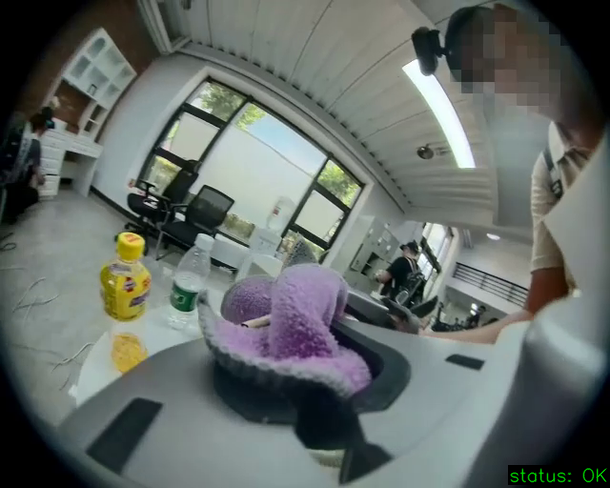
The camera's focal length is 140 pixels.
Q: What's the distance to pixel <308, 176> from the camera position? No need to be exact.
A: ~8ft.
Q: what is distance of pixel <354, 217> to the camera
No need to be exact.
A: ~9ft.
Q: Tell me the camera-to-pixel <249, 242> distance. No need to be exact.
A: ~8ft.
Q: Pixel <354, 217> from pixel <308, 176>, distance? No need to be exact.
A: ~4ft.
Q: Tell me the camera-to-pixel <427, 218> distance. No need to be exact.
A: ~8ft.
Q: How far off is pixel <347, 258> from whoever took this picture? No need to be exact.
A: ~7ft.
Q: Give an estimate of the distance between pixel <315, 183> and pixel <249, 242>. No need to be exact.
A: ~5ft.
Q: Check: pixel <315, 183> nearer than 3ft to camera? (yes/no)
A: No.
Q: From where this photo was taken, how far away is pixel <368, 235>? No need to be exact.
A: ~7ft.
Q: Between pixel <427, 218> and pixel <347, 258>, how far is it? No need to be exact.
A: ~7ft.
